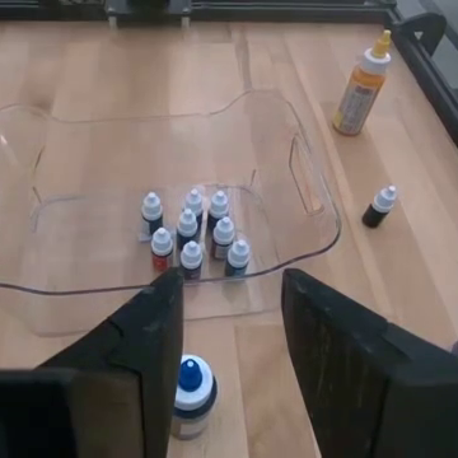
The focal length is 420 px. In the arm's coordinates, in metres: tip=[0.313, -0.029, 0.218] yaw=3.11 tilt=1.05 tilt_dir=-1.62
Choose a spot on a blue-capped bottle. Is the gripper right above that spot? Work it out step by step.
Blue-capped bottle: at (191, 388)
Going straight down, the gripper lands: below the picture
Gap right in the picture ≈ -0.005 m
Gap up in the picture ≈ 0.024 m
Picture right, in the arm's axes = (cos(yaw), sin(yaw)) = (cos(3.11), sin(3.11)) = (-1.000, 0.032)
Picture up, in the arm's axes = (-sin(yaw), cos(yaw)) = (-0.032, -1.000)
Move = gap right * picture right + gap up * picture up = -0.005 * (-1.000, 0.032) + 0.024 * (-0.032, -1.000) = (0.004, -0.024) m
Goal = tip + move = (0.313, -0.029) + (0.004, -0.024) = (0.317, -0.053) m
Length of the move = sqrt(0.004^2 + (-0.024)^2) = 0.024 m
Lined up (within 0.02 m)? 0.024 >= 0.02, so no
